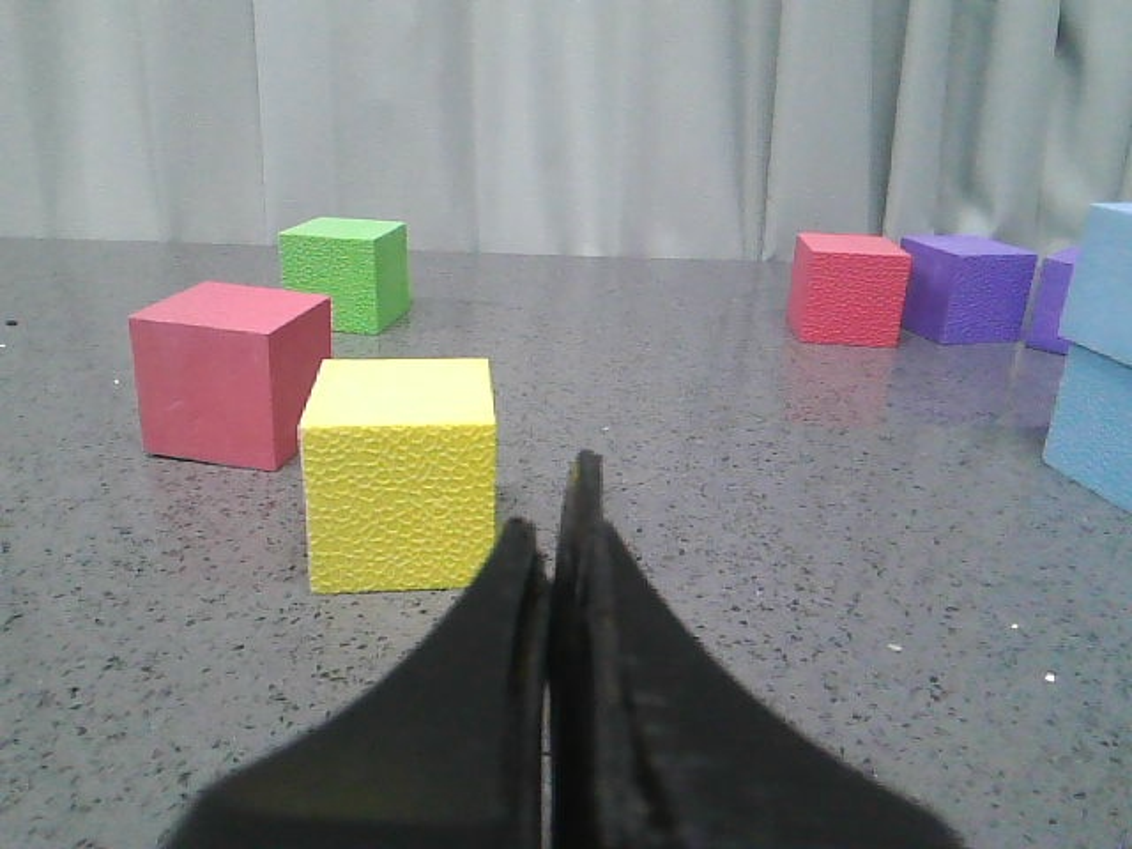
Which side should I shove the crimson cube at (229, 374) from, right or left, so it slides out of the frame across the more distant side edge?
left

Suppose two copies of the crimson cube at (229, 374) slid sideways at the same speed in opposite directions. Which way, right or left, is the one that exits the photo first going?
left

